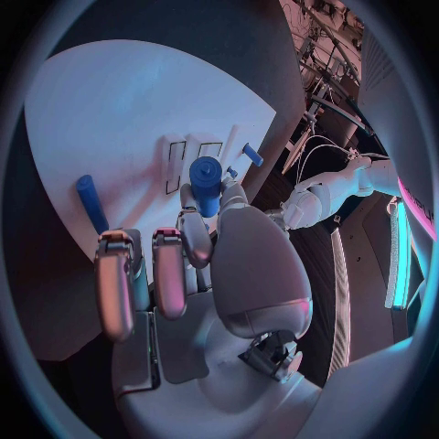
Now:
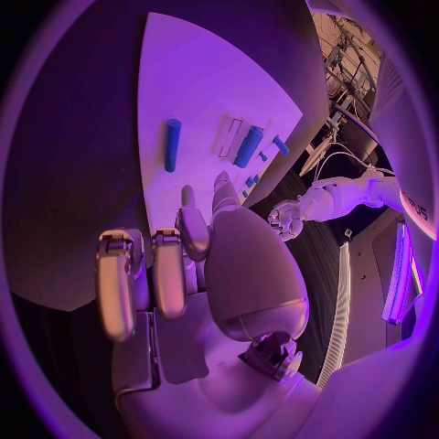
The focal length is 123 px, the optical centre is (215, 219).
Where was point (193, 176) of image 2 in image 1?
[143, 222]
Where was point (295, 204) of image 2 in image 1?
[278, 213]
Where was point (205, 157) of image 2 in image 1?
[150, 198]
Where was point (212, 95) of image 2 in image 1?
[130, 122]
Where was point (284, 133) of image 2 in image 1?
[257, 138]
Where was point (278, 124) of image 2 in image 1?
[246, 130]
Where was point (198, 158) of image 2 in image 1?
[140, 203]
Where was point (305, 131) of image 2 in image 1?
[282, 129]
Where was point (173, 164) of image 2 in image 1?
[102, 226]
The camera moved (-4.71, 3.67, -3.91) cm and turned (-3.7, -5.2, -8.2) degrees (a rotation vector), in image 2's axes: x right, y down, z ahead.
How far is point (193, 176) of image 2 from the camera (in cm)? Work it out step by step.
Same point in image 1: (143, 222)
Lens distortion: too large to triangulate
Estimated depth ≈ 20.0 cm
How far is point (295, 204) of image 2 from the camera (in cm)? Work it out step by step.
Same point in image 1: (278, 213)
Lens distortion: too large to triangulate
Estimated depth ≈ 37.5 cm
